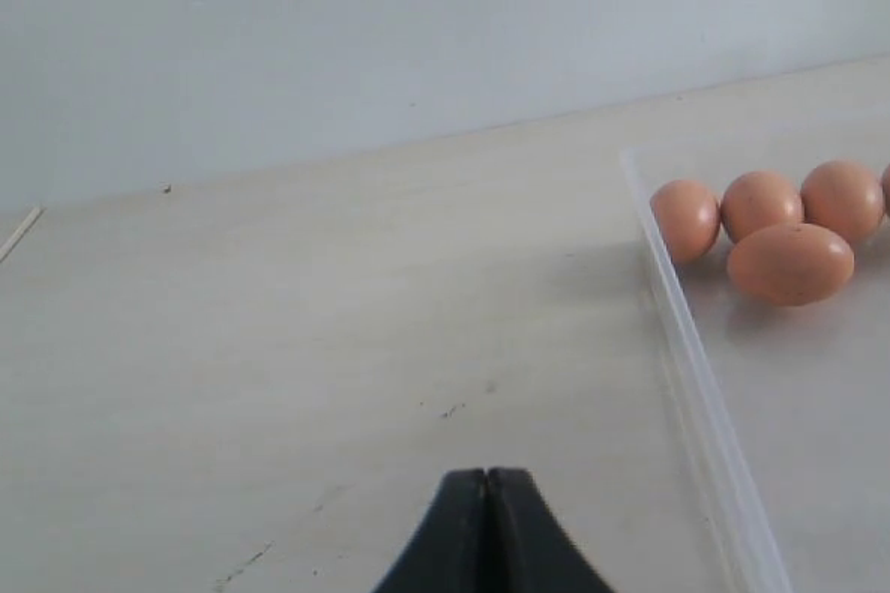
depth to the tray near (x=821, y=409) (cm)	33
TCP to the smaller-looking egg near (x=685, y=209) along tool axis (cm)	30
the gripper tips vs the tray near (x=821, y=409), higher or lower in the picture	lower
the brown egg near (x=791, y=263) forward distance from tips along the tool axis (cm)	25
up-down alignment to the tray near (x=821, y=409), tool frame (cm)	8 down
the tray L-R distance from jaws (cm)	15 right
